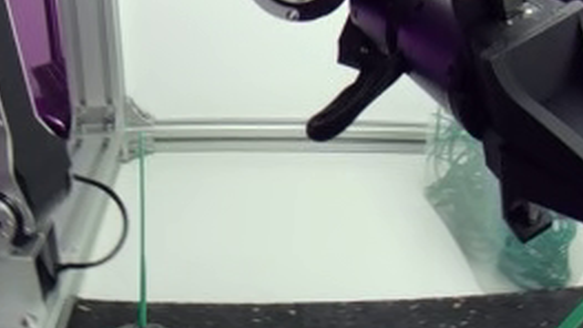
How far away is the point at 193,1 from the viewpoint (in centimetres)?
69.1

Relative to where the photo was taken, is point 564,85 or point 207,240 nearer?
point 564,85

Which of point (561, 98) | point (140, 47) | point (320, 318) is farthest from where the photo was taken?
point (140, 47)

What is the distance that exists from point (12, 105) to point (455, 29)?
0.877ft

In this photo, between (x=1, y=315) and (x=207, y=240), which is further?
(x=207, y=240)

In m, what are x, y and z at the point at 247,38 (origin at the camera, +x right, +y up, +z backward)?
(-0.059, 0.184, -0.727)

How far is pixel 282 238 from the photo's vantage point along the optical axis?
1.843 feet

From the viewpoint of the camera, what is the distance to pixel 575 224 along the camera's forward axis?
472 mm

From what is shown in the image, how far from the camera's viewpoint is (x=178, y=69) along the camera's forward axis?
730 mm

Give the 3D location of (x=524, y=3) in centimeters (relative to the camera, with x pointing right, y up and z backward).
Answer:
(8.8, 5.8, -16.4)

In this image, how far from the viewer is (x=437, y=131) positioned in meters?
0.63

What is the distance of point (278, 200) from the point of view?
636 mm

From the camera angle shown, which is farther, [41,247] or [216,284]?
[216,284]

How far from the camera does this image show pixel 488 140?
18.7 cm

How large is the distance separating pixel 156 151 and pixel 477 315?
1.647 ft

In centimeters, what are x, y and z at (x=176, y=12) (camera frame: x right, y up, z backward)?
(-15.7, 22.1, -69.3)

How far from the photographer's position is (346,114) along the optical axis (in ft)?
0.78

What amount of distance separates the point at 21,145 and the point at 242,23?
470mm

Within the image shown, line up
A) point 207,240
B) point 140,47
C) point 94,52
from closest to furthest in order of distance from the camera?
point 207,240 < point 94,52 < point 140,47

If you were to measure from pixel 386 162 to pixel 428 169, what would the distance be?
0.11 metres

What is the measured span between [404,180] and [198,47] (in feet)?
1.16

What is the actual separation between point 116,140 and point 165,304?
32.3 cm

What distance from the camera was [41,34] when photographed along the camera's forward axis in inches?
99.94
